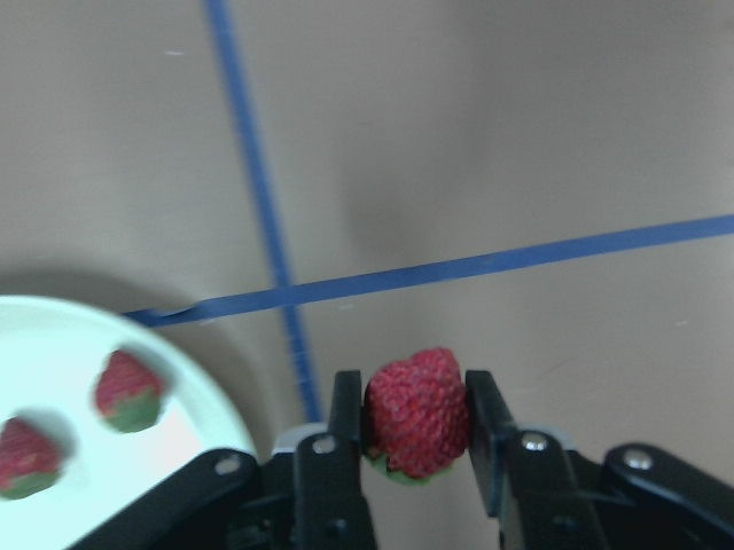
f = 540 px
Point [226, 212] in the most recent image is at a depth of 0.250 meters.
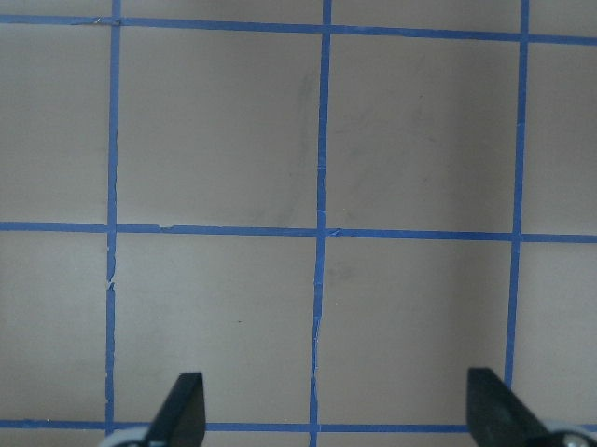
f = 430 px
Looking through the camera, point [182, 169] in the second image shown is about 0.506 meters away.
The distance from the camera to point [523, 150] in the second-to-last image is 0.254 meters.
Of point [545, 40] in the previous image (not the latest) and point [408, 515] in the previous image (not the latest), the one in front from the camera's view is point [545, 40] in the previous image (not the latest).
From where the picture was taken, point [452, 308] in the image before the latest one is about 0.270 meters away.
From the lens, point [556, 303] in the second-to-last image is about 0.273 meters away.
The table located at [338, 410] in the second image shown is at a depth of 0.527 meters.
